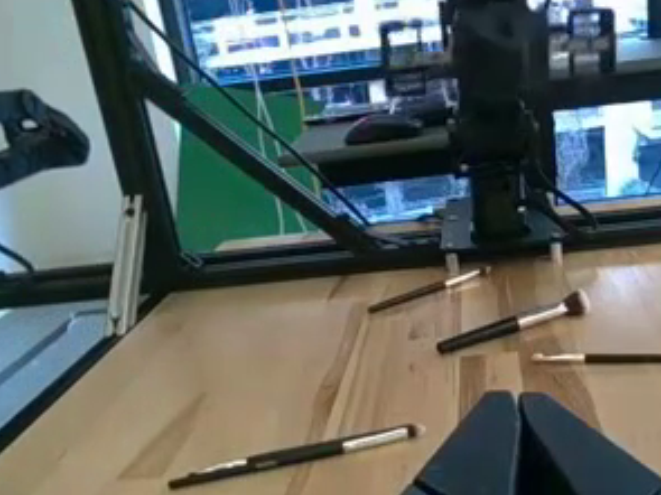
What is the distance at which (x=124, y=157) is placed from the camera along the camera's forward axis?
771mm

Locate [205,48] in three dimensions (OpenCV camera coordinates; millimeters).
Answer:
(-572, -939, 3664)

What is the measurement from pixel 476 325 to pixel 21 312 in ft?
1.769

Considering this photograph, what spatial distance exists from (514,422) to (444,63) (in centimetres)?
50.1

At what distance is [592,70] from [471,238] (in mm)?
239

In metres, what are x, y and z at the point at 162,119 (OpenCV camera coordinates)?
(-0.169, -0.131, 0.804)

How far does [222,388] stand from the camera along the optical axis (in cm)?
56.4

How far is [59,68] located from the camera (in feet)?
10.609

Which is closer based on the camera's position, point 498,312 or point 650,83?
point 498,312

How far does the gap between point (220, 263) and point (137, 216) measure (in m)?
0.100

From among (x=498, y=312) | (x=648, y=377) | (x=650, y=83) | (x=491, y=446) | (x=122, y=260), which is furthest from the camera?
(x=650, y=83)

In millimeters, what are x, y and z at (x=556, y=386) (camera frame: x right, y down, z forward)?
(153, 94, 472)

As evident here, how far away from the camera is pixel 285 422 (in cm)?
49.7

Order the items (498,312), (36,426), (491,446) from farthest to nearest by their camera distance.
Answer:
(498,312) > (36,426) > (491,446)

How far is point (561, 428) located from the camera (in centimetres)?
8.6

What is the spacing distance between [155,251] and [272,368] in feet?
0.869

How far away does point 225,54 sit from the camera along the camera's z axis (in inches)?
143.30

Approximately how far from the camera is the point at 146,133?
0.761 m

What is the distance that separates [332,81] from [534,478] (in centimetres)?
351.4

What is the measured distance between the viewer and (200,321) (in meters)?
0.712

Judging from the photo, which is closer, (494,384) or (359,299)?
(494,384)

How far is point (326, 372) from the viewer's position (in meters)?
0.557

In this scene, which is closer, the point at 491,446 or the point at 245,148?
the point at 491,446
